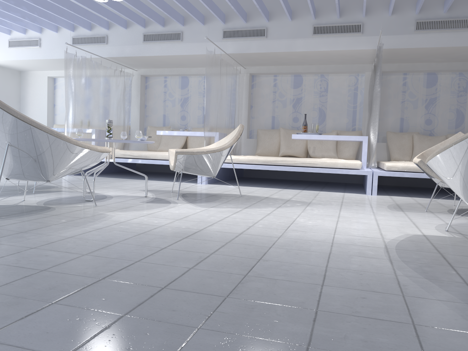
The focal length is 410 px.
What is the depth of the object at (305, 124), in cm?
611.4
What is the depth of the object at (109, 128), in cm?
380.8
